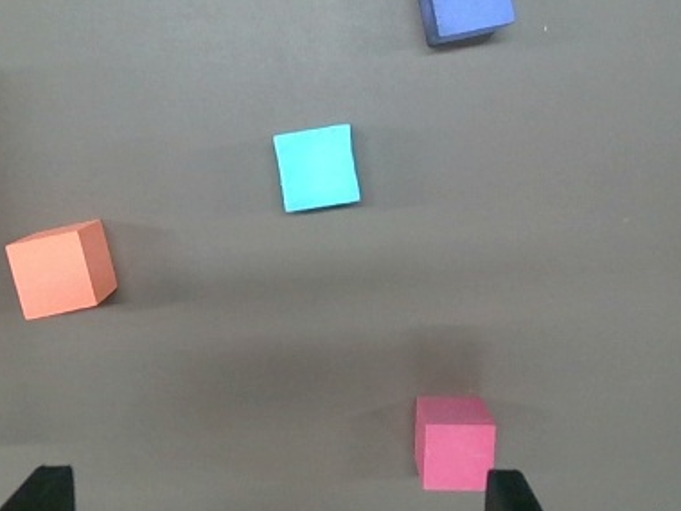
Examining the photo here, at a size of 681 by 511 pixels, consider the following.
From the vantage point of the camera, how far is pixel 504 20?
0.514 m

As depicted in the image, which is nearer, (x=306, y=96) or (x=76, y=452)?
(x=306, y=96)

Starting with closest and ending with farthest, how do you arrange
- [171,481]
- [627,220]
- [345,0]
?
[345,0] < [627,220] < [171,481]

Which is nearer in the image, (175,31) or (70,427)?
(175,31)

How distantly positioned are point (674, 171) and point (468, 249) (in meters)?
0.189

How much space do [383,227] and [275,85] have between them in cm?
15.2

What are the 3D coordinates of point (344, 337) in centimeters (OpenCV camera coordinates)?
(0.3, 7.2, 62.4)

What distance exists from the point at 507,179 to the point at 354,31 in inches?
7.09

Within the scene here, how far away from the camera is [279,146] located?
1.738 ft

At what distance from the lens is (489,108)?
58.5 cm

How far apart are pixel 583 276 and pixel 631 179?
3.68 inches

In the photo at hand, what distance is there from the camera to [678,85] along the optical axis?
0.585 meters

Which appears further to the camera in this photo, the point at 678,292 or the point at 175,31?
the point at 678,292

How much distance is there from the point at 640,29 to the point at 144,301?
48.2 centimetres

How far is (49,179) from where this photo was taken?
1.930ft

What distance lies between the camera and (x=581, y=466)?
65.5cm

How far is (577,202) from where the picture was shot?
60.4cm

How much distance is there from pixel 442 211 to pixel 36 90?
359 mm

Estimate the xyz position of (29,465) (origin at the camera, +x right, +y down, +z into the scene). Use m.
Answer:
(-0.286, 0.192, 0.642)

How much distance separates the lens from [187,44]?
568 millimetres

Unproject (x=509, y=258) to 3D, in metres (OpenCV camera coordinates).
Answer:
(0.147, 0.002, 0.612)

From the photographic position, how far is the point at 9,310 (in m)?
0.611

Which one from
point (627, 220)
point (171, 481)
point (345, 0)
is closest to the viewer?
point (345, 0)
